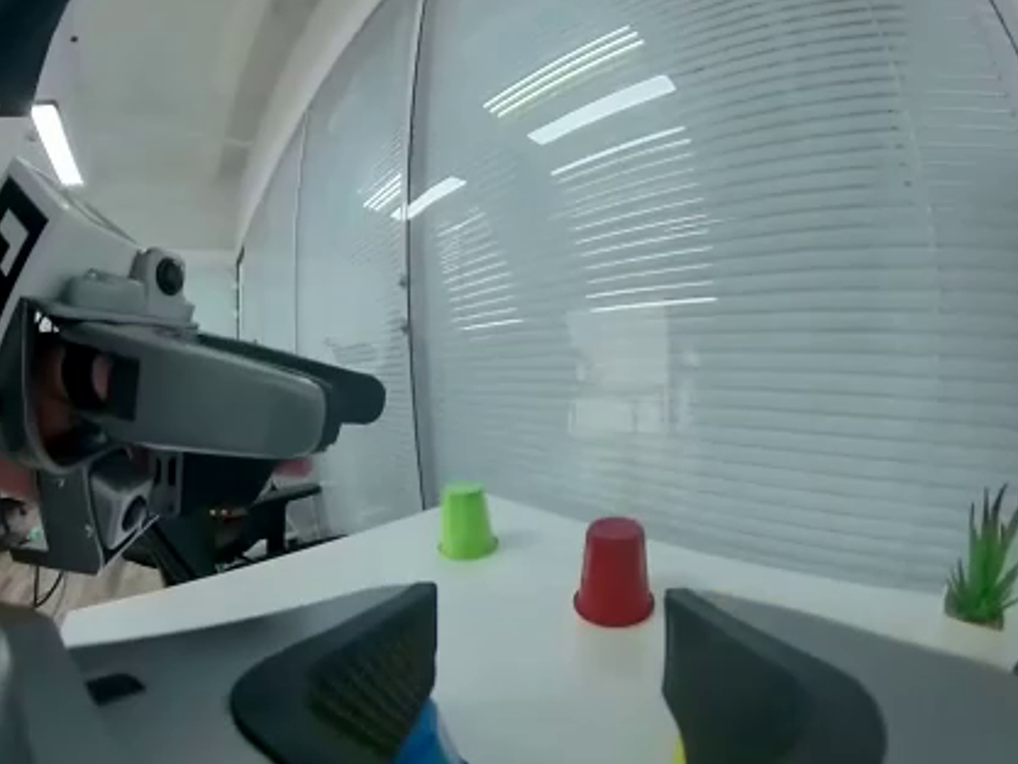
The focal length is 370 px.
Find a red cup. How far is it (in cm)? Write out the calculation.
Pixel: (611, 569)
Edge pixels: (579, 573), (648, 573)
Size in the image = 648 - 579 = 69 px
Physical size ≈ 5.8 cm
Depth = focal length × physical size / size in the image = 370 × 5.8 / 69 = 31.1 cm
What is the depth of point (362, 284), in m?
0.954
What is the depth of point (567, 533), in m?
0.462
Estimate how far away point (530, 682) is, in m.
0.227
